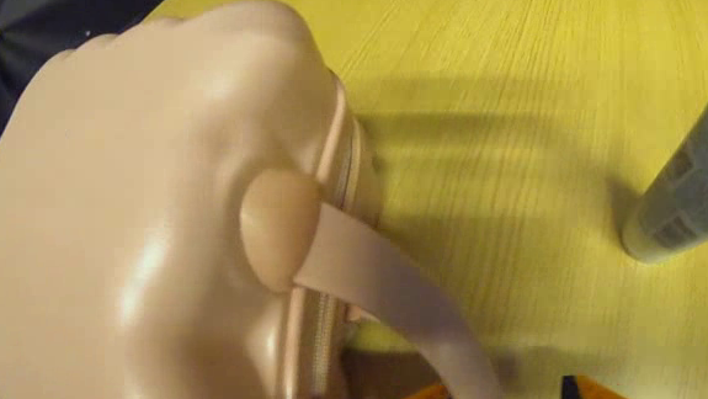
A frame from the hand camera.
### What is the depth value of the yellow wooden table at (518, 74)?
241 mm

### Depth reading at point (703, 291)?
142 mm

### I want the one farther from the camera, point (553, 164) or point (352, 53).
point (352, 53)

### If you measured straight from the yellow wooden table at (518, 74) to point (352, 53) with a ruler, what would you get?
134 mm

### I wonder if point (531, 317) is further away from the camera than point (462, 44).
no

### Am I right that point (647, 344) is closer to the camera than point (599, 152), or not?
yes

